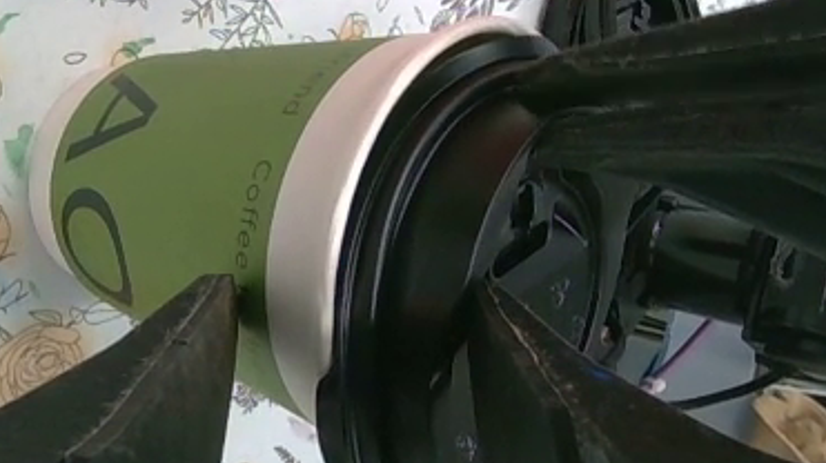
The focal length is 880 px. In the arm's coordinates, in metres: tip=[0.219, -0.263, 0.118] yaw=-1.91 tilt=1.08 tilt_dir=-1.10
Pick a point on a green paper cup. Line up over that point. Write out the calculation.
Green paper cup: pixel (181, 168)
Where the gripper would land: (76, 230)
Error right in the image ≈ -0.007 m (measured parallel to the ground, though from here the point appears right of the landing spot)
Error up in the image ≈ 0.020 m
Image right, in the arm's axes = (cos(yaw), sin(yaw)) = (cos(-1.91), sin(-1.91)) = (-0.333, -0.943)
Image up, in the arm's axes = (-sin(yaw), cos(yaw)) = (0.943, -0.333)
Move = error right · image right + error up · image up = -0.007 · (-0.333, -0.943) + 0.020 · (0.943, -0.333) = (0.021, 0.000) m
Goal = tip + move = (0.219, -0.263) + (0.021, 0.000) = (0.240, -0.263) m
Distance to move = √(0.021² + 0.000²) = 0.021 m
Lined up already (within 0.02 m)? 0.021 ≥ 0.02, so no
